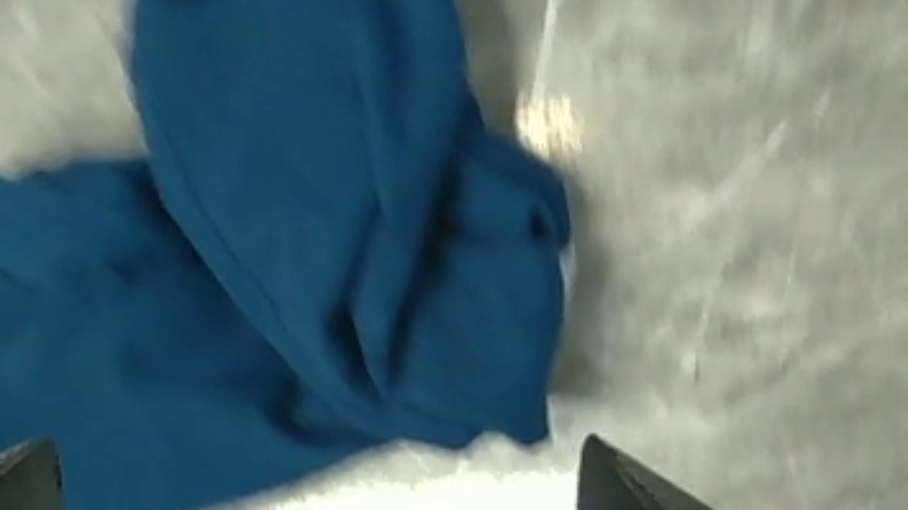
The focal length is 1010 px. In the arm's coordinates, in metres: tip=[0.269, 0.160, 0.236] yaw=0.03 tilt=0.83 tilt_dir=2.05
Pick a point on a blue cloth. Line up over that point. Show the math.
Blue cloth: pixel (319, 278)
Spot straight below the gripper: (623, 309)
Offset right in the picture ≈ -0.091 m
Offset up in the picture ≈ 0.012 m
Picture right, in the arm's axes = (cos(yaw), sin(yaw)) = (cos(0.03), sin(0.03)) = (1.000, 0.030)
Picture up, in the arm's axes = (-sin(yaw), cos(yaw)) = (-0.030, 1.000)
Move = offset right × picture right + offset up × picture up = -0.091 × (1.000, 0.030) + 0.012 × (-0.030, 1.000) = (-0.091, 0.009) m
Target = tip + move = (0.269, 0.160) + (-0.091, 0.009) = (0.178, 0.169) m
Length of the move = √((-0.091)² + 0.009²) = 0.091 m
Lined up to begin with (within 0.02 m)? 0.091 ≥ 0.02, so no
